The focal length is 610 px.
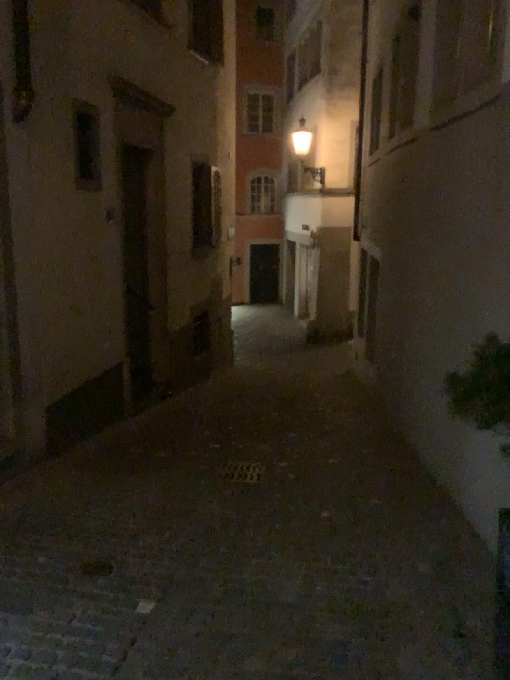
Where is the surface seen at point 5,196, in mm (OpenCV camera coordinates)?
(-1824, -1048, 4464)

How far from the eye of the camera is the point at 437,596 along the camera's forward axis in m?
3.23

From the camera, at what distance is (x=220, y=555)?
144 inches

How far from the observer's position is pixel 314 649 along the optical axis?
9.08ft

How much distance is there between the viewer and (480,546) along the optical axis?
3758 mm

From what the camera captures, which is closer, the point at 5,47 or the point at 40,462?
the point at 5,47

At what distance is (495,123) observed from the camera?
3.70 m

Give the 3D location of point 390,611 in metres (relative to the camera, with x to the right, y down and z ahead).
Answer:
(0.67, 1.34, 3.09)

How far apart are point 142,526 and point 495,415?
2739 millimetres

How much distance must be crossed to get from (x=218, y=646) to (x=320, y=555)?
1074 mm

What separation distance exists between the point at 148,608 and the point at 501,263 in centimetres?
275

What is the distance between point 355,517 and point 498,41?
315cm

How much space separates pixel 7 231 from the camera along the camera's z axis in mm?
4540

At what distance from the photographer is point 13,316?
15.4ft

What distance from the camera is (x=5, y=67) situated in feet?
14.0

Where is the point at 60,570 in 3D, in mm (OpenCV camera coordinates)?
(-1053, 1246, 3380)

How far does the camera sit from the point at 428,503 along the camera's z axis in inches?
181

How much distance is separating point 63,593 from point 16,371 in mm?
2141

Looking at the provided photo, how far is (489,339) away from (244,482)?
10.4ft
